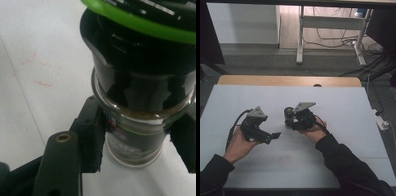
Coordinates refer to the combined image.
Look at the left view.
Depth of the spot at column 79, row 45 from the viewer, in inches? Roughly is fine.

8

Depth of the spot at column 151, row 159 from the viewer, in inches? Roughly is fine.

4

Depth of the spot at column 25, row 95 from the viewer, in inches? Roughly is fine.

7

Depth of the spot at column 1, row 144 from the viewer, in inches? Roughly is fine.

6

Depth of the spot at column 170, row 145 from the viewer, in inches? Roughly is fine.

5

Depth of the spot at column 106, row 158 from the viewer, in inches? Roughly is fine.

5

